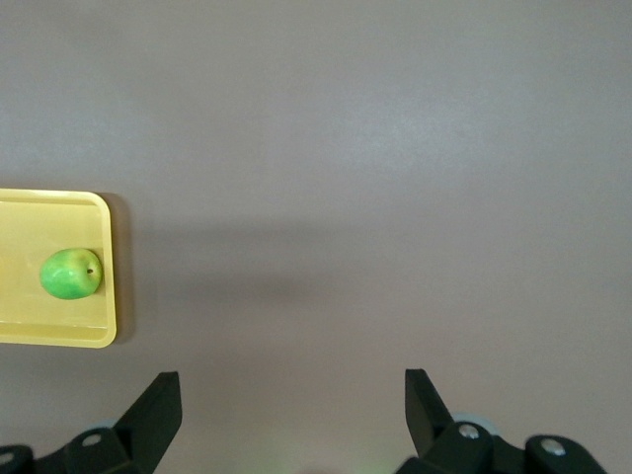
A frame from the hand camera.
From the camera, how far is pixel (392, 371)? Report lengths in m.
roughly 0.648 meters
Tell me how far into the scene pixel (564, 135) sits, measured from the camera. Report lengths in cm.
roughly 56.5 centimeters
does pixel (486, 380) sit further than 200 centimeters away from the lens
no
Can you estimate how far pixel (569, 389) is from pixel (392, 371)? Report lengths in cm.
roughly 29.4 centimeters
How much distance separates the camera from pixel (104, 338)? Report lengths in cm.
roughly 64.2 centimeters
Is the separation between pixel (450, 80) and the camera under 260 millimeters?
no
